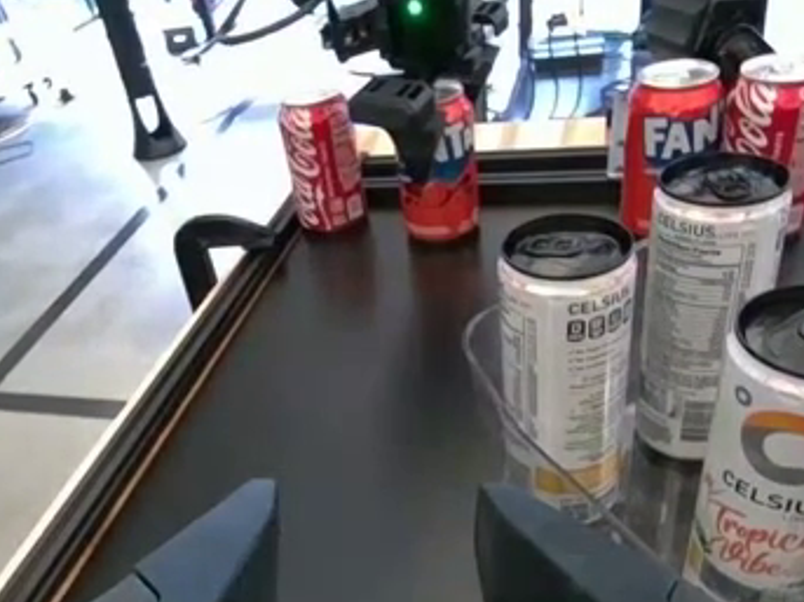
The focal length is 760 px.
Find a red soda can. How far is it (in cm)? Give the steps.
Location: (317, 130)
Edges: (311, 94), (336, 230)
Size in pixels = sqrt((336 - 311)^2 + (230 - 94)^2) = 138 px
Real size ≈ 12.4 cm
Distance from the camera = focal length * real size / size in pixels = 760 * 12.4 / 138 = 68.3 cm
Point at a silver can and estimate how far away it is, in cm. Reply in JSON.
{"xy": [723, 190], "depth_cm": 33.5}
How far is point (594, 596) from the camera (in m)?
0.071
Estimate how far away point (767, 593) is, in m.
0.302
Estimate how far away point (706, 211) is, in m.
0.331
